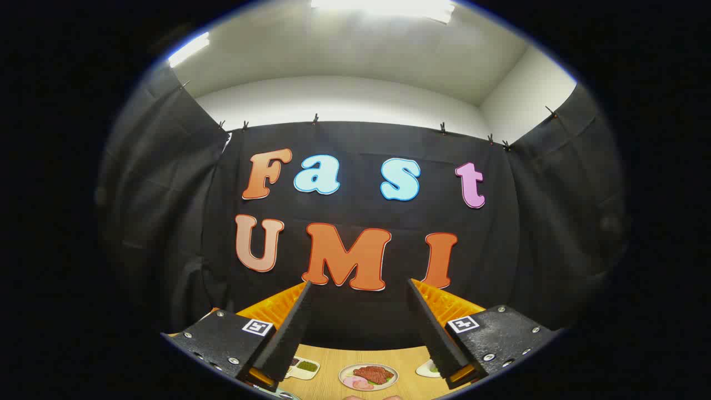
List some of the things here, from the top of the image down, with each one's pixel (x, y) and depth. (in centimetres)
1. orange letter: [266, 165]; 91.0 cm
2. light blue letter: [401, 175]; 88.2 cm
3. purple letter t: [470, 176]; 84.6 cm
4. light blue letter: [322, 179]; 89.1 cm
5. orange letter: [245, 223]; 82.0 cm
6. orange letter: [440, 244]; 77.3 cm
7. orange letter: [365, 255]; 77.5 cm

